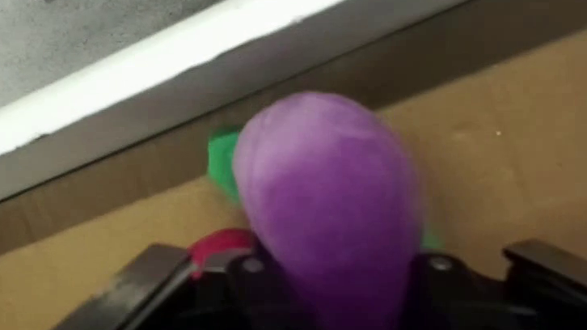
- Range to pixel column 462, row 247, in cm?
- Approximately 21.1 cm
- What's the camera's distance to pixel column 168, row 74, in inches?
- Approximately 5.7 in
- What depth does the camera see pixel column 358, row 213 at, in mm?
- Approximately 136 mm
